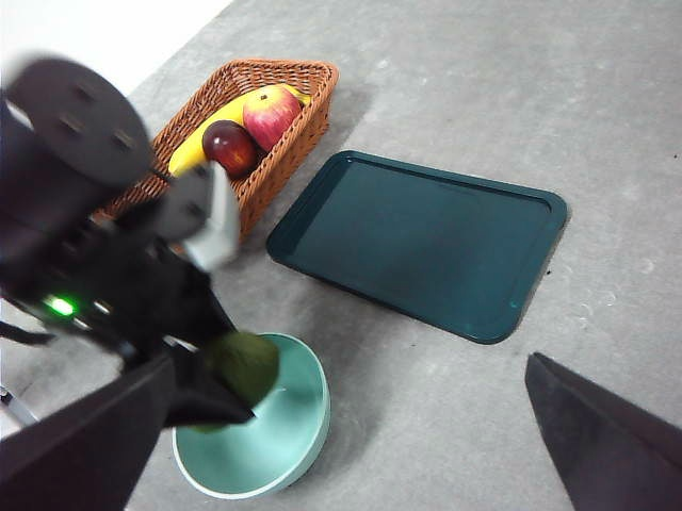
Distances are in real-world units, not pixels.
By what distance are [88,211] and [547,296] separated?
334 mm

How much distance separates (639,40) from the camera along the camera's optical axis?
0.54m

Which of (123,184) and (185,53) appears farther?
(185,53)

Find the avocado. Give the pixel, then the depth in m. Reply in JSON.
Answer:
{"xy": [242, 364], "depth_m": 0.294}

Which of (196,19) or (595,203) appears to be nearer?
(595,203)

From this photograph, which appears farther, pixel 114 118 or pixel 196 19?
pixel 196 19

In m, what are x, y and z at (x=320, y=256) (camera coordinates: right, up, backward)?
(-0.029, -0.002, -0.482)

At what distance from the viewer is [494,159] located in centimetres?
49.8

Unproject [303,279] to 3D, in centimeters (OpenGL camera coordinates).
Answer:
(-4.6, -2.5, -47.6)

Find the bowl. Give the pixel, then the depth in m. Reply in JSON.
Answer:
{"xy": [288, 446], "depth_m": 0.370}

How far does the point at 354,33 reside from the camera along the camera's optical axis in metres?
0.73

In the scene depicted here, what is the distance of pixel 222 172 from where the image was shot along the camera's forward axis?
259mm

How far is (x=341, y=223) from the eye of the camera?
0.50 metres

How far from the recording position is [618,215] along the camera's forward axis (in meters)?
0.42

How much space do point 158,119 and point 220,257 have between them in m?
0.59

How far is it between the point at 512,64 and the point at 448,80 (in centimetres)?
7.6

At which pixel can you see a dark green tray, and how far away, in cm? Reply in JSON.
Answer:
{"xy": [421, 240], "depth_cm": 45.8}

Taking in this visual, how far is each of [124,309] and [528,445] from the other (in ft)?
0.89

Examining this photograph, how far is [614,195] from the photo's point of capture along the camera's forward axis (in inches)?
16.96

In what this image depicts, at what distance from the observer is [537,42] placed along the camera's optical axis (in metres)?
0.59

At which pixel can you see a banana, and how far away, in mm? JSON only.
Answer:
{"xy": [197, 144], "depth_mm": 581}
